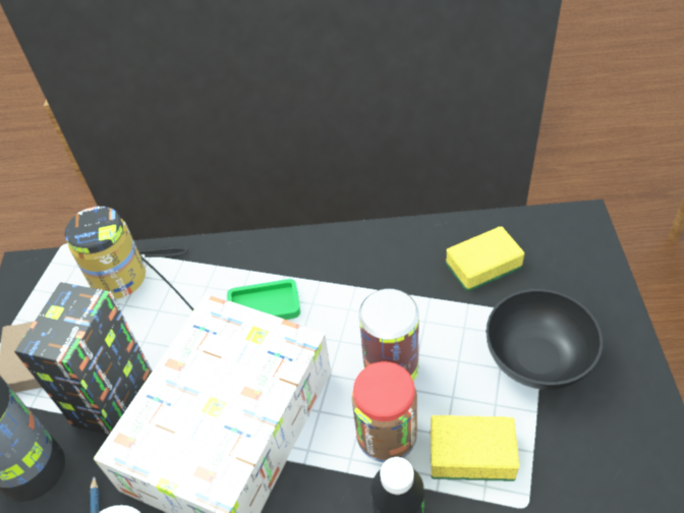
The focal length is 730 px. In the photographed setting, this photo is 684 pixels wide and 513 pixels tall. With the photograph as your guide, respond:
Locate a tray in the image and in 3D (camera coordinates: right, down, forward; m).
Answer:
[269, 297], at (-0.096, 0.054, 0.959)

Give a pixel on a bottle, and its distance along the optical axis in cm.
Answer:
(397, 489), 66.5 cm

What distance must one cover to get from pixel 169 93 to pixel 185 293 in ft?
1.513

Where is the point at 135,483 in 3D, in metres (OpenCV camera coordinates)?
(-0.211, 0.233, 0.746)

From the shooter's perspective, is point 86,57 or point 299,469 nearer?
point 299,469

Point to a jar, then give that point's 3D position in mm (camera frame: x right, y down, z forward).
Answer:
(105, 251), at (-296, -6, 910)

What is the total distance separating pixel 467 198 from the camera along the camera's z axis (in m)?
1.522

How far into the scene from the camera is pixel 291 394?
771 millimetres

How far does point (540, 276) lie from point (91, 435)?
594mm

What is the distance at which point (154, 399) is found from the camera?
2.556 feet

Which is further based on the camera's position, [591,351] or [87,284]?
[87,284]

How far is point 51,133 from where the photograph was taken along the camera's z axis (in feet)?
8.513

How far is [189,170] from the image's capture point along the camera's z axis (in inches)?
55.94

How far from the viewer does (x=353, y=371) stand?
0.882 metres

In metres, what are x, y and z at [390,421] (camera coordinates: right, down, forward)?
(0.049, 0.167, 0.732)

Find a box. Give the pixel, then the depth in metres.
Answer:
(84, 356), 0.749 metres

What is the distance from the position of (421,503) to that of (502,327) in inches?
10.44

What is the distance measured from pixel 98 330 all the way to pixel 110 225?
7.61 inches

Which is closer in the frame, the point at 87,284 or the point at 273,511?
the point at 273,511

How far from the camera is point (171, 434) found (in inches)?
29.59

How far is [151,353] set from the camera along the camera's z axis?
0.920 m
